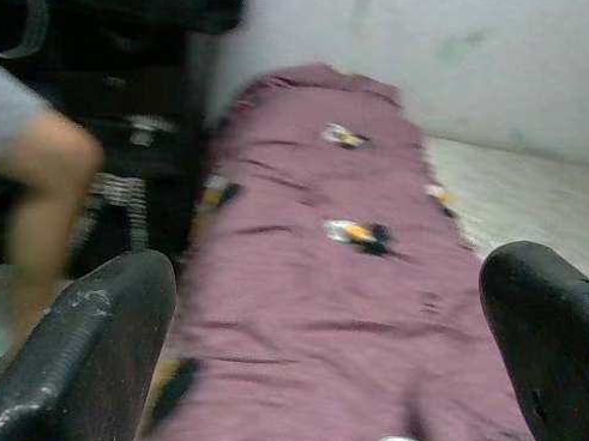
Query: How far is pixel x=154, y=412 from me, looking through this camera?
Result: 52.5 cm.
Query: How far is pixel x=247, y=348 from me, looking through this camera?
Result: 55.7 cm.
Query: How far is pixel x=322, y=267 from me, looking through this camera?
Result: 71.9 cm.
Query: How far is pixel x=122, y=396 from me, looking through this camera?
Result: 7.4 cm.
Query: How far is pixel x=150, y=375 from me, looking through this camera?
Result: 9.0 cm.
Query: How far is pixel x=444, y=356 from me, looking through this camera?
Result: 58.7 cm.
